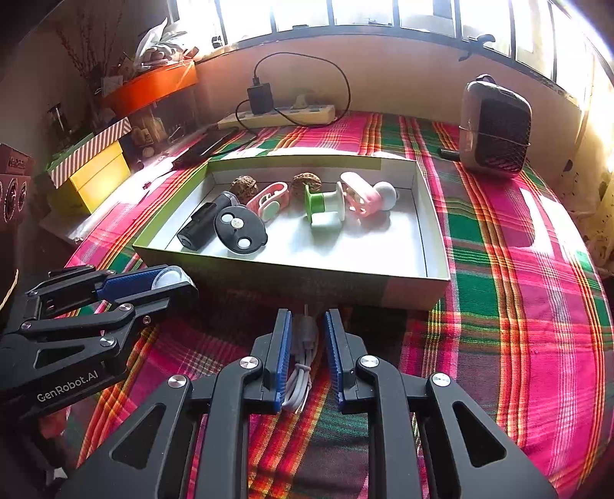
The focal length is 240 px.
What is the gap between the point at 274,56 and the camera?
0.402 meters

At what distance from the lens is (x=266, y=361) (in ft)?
0.267

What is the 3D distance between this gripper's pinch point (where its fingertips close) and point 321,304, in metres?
0.028

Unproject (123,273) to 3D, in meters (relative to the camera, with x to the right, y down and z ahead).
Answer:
(-0.119, 0.010, 0.121)

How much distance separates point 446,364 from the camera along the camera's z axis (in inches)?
4.53

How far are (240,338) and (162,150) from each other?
21.61 inches

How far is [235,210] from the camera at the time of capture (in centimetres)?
19.3

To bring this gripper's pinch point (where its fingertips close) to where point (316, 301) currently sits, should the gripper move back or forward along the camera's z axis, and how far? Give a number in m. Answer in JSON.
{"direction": "forward", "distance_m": 0.026}

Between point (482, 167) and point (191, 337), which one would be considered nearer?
point (191, 337)

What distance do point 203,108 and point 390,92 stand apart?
0.500 metres

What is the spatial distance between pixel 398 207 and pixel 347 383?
182 mm

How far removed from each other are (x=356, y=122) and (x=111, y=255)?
470 millimetres

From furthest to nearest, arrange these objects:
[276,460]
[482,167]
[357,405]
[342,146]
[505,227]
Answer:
[342,146] → [482,167] → [505,227] → [276,460] → [357,405]

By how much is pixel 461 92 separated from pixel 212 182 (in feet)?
1.743

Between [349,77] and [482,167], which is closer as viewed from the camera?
[482,167]

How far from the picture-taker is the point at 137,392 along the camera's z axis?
118 mm

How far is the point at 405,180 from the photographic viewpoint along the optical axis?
0.222 m

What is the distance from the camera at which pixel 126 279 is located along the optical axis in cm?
12.0

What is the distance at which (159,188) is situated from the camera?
1.037 feet

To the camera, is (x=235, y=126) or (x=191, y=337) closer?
(x=191, y=337)

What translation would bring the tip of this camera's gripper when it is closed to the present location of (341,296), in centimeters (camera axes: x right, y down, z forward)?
(2.2, -1.3, 1.5)

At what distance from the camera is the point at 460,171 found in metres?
0.257

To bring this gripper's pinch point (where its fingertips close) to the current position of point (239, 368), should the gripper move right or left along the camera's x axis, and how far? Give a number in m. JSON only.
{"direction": "left", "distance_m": 0.024}

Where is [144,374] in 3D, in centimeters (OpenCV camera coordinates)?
(-11.8, 8.6, 12.8)

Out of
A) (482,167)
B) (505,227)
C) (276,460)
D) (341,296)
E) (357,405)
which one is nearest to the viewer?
(357,405)

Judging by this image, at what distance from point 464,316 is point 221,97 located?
2.295 ft

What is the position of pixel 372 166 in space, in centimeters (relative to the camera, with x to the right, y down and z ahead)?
(6.8, -9.3, 22.0)
